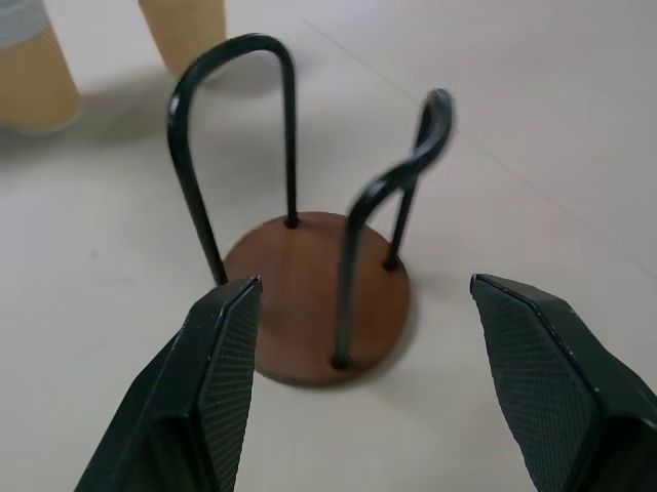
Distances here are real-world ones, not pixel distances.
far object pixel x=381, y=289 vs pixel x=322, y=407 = Pixel x=381, y=289.
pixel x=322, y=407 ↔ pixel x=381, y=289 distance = 2.7 inches.
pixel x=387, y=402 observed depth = 7.2 inches.
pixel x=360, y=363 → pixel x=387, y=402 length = 0.8 inches.
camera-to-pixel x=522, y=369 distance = 3.0 inches.
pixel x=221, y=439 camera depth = 2.6 inches.
